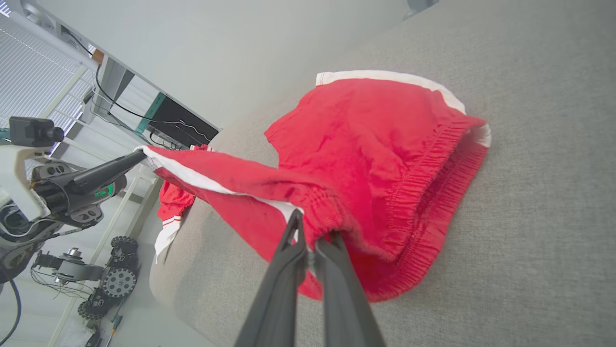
1. Can you see whether pixel 159,16 or pixel 210,222 is farther from the camera?
Pixel 159,16
2. how far away is pixel 523,48 from the camera in this shot
Answer in cm.
18.9 cm
3. Find the distance between pixel 189,43 and the camera. Answer in cm.
77.9 cm
4. What is the depth value of pixel 86,79 in cm?
190.1 cm
5. Does pixel 141,197 appear closer to the camera than pixel 444,260 in this picture? Write 1 for yes and 0 for no.
0
6. Between pixel 86,79 and pixel 523,48, how far is it in cm?
271.3 cm
